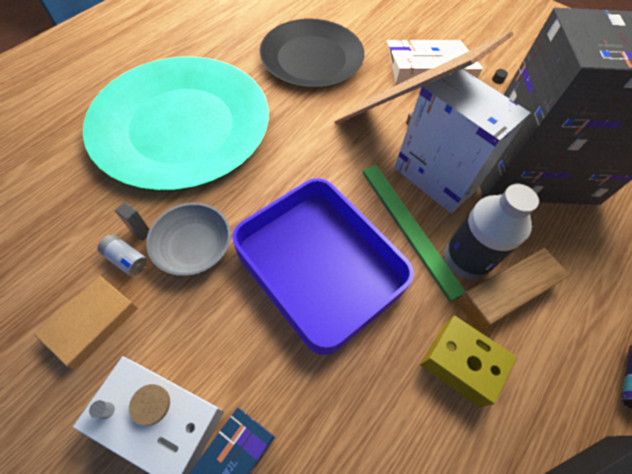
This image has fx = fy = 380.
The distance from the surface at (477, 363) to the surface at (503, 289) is 0.087 m.
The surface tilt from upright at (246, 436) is 90°.
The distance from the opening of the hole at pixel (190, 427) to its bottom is 0.014 m.
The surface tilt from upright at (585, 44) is 90°.
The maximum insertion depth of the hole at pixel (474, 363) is 0.022 m.
